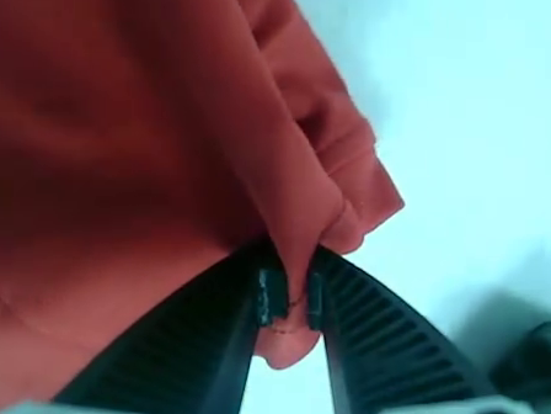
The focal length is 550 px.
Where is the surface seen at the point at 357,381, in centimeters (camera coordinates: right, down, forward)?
(1.3, 2.8, 9.1)

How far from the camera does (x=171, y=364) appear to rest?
0.306 feet

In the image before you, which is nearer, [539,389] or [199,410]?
[199,410]

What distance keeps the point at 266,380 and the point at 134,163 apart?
0.093 metres

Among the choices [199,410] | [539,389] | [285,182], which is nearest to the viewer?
[199,410]

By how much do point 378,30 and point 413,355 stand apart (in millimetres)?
88

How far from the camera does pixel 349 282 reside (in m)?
0.117

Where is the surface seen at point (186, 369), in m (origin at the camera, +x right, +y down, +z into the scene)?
(-0.014, 0.026, 0.092)

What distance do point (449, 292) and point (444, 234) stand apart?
0.069 ft

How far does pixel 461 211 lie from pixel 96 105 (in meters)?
0.107

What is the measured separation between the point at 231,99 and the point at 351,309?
5.3 cm

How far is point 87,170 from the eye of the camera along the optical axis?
14.1 centimetres

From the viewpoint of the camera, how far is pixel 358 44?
146 mm

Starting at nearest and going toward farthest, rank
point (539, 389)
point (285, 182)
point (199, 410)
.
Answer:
point (199, 410) < point (285, 182) < point (539, 389)

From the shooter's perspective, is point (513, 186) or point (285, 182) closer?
point (285, 182)

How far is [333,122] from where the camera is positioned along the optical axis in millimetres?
134

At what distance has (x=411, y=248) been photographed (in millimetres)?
171

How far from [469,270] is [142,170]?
0.104 metres

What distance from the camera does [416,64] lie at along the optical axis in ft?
0.486

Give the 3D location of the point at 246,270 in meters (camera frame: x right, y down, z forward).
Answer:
(-0.006, 0.014, 0.122)

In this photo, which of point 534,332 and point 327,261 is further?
point 534,332

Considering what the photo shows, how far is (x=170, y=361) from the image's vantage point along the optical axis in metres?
0.094

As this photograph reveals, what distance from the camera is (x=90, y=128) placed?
137 millimetres
